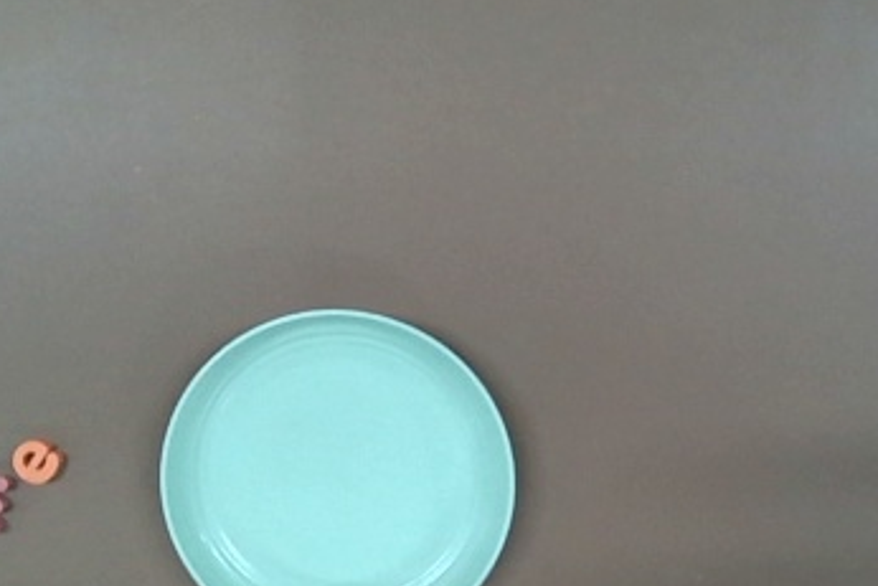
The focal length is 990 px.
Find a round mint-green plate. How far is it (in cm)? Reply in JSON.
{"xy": [336, 475], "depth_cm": 57.2}
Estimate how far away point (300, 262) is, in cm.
55.6
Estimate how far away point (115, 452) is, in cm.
57.7
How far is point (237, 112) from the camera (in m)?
0.541
